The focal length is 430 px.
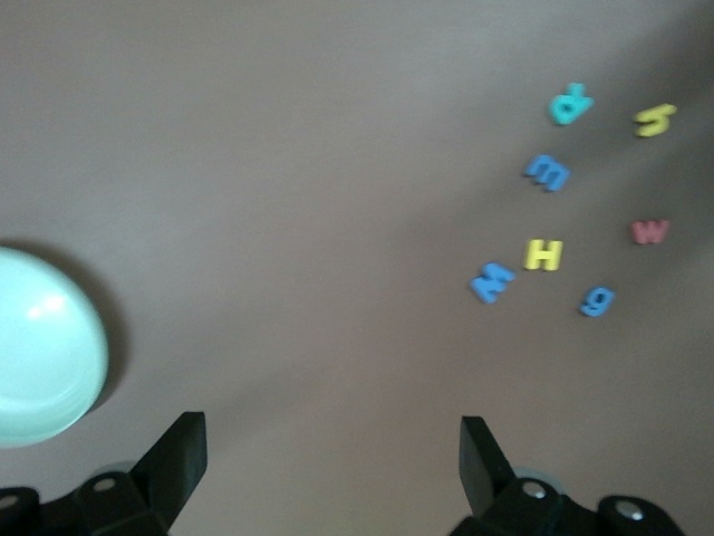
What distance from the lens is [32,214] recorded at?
16.07 inches

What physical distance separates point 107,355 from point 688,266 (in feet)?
2.026

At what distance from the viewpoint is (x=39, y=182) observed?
40.2 cm

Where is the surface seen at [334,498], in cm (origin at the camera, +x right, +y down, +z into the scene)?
(-3.1, 26.4, 50.4)

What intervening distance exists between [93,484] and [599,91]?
1.612 ft

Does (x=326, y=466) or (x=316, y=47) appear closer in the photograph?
(x=316, y=47)

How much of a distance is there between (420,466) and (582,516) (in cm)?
43.4

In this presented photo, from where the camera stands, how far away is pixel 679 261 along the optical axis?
1.529ft

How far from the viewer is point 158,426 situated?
18.37 inches

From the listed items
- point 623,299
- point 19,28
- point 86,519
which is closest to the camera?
point 86,519

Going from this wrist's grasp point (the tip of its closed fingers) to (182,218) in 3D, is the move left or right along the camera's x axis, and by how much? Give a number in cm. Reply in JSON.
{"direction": "left", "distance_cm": 16.3}

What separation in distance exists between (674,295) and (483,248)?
22.8 centimetres

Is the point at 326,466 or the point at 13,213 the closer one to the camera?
the point at 13,213

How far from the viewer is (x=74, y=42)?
379 mm

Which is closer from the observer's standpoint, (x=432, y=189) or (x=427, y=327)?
(x=432, y=189)

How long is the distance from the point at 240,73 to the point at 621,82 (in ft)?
1.203

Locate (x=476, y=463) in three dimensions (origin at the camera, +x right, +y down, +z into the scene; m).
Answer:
(0.034, 0.056, 0.126)

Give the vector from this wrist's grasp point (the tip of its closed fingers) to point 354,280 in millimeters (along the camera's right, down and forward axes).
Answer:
(4, -54, 281)

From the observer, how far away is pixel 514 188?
0.435 m

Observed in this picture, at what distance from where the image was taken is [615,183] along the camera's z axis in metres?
0.441

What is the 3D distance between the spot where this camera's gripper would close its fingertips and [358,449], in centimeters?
35.5

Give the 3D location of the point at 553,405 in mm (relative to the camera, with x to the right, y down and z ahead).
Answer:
(223, 154, 496)

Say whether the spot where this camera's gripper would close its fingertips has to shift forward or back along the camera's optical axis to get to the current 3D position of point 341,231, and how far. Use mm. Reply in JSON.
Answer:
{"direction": "forward", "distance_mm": 269}

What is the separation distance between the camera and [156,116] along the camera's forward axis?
15.62 inches

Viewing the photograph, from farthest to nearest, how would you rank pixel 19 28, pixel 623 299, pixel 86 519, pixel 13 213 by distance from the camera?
pixel 623 299, pixel 13 213, pixel 19 28, pixel 86 519

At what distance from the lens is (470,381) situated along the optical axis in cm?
48.1

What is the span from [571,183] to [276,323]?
33.5 centimetres
